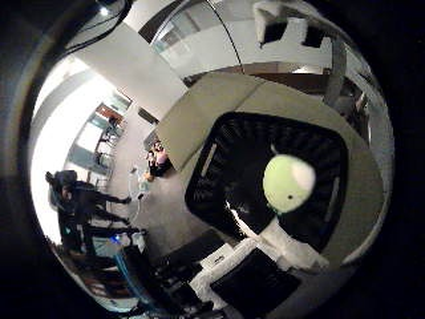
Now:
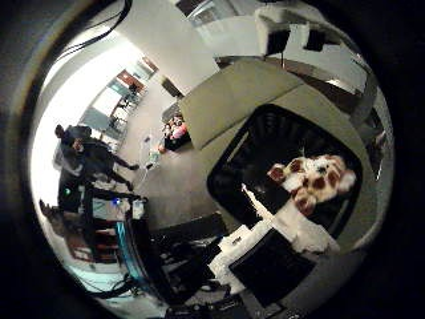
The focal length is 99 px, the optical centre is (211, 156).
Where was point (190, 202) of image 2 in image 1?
[188, 224]
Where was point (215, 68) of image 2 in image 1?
[184, 88]
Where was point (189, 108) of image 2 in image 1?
[164, 132]
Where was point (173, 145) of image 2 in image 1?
[158, 171]
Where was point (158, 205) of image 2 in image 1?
[158, 233]
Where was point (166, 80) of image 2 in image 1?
[141, 108]
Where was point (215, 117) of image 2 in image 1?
[189, 136]
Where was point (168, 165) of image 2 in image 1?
[158, 192]
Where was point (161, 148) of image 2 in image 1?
[148, 176]
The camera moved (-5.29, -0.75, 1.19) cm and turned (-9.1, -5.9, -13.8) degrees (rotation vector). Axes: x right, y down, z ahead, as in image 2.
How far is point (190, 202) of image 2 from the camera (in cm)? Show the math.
Same point in image 1: (188, 224)
Lens distortion: too large to triangulate
Depth ≈ 93.1 cm
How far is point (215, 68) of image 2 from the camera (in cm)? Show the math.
Same point in image 1: (184, 88)
Lens distortion: too large to triangulate
Depth ≈ 89.3 cm
